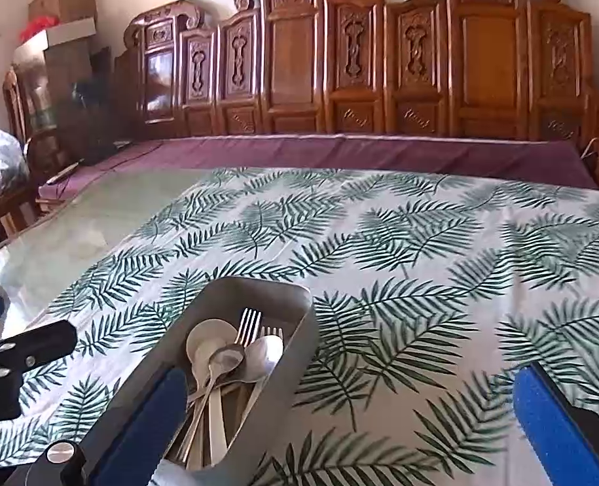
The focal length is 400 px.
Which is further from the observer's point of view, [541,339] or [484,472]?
[541,339]

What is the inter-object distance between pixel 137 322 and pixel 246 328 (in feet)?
0.565

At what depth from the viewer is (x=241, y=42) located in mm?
1453

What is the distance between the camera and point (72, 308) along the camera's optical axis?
0.504 m

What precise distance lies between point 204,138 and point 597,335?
154.1 centimetres

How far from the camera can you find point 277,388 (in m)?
0.303

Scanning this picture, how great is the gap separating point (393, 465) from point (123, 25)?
2.178 metres

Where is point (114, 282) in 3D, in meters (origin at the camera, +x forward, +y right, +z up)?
(0.541, -0.269, -0.055)

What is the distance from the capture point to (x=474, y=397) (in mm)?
295

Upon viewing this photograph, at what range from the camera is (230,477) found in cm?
24.3

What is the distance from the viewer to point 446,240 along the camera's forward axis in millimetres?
502

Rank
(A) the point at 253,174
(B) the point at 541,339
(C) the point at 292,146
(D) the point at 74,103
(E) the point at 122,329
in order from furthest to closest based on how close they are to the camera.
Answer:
(D) the point at 74,103, (C) the point at 292,146, (A) the point at 253,174, (E) the point at 122,329, (B) the point at 541,339

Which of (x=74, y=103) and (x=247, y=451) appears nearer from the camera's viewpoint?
(x=247, y=451)

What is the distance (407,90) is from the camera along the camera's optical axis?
4.025ft

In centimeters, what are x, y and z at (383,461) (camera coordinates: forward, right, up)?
(26.4, 5.9, -16.3)

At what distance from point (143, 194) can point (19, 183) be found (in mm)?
1217

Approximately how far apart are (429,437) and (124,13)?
2.179 meters

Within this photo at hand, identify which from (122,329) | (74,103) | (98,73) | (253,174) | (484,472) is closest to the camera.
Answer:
(484,472)

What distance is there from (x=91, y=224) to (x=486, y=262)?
722 millimetres

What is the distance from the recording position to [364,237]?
0.541 meters

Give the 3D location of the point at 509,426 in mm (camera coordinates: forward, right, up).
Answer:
(263, 162, -145)

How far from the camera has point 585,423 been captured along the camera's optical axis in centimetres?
7.1

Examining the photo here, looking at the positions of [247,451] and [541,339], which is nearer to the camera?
[247,451]
